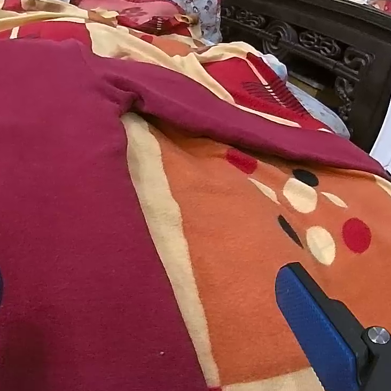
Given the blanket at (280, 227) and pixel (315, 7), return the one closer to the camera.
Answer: The blanket at (280, 227) sits closer.
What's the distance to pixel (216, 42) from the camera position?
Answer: Somewhere near 114.3 cm.
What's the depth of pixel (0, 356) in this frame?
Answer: It's about 9.8 cm away.
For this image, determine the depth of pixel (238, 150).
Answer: 31.7 cm.
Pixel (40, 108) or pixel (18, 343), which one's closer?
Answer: It's pixel (18, 343).
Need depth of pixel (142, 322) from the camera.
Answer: About 13.0 cm from the camera.
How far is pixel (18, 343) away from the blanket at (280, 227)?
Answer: I'd say 18.4 cm.
